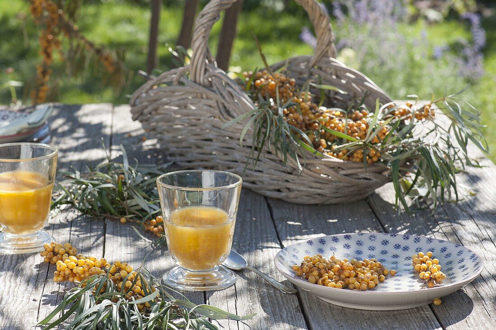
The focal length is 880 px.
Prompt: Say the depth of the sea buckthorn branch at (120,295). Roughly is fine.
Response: The sea buckthorn branch at (120,295) sits 789mm from the camera.

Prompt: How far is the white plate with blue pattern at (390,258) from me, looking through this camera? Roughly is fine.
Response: Looking through the camera, the white plate with blue pattern at (390,258) is about 908mm away.

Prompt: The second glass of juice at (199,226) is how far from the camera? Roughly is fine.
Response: Along the camera's viewing axis, the second glass of juice at (199,226) is 847mm out.

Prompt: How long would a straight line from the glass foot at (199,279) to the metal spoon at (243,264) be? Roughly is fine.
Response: The direct distance between the glass foot at (199,279) and the metal spoon at (243,264) works out to 56mm.

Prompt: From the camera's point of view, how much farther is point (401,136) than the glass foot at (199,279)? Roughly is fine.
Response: The depth offset of point (401,136) relative to the glass foot at (199,279) is 205mm.

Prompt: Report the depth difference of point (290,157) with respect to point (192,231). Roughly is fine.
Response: The range offset of point (290,157) beyond point (192,231) is 208mm.

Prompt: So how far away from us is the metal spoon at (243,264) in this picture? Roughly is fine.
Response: The z-distance from the camera to the metal spoon at (243,264) is 900mm.

